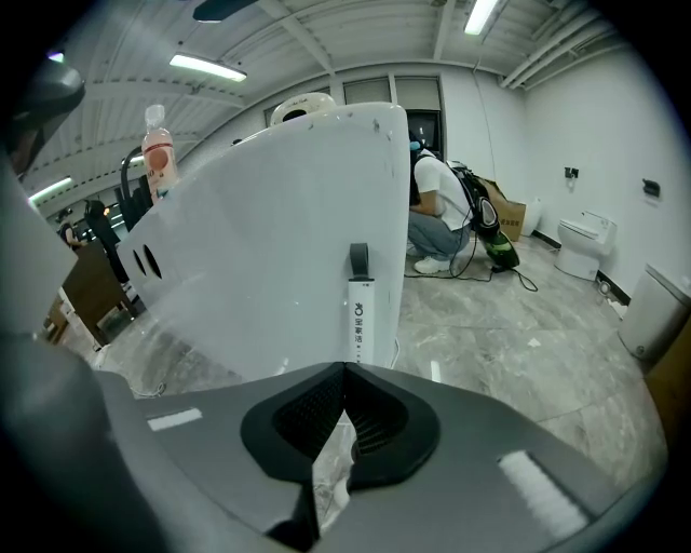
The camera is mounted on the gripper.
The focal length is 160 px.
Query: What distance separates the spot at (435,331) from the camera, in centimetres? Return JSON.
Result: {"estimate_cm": 57.5}
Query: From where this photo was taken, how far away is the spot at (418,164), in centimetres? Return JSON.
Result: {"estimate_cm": 66.1}
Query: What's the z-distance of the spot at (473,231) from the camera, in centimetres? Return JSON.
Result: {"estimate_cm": 87.5}
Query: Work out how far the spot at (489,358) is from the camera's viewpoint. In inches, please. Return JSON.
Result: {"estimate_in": 16.8}
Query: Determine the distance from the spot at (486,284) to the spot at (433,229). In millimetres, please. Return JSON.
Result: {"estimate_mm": 453}
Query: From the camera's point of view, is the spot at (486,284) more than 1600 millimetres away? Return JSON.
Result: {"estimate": false}
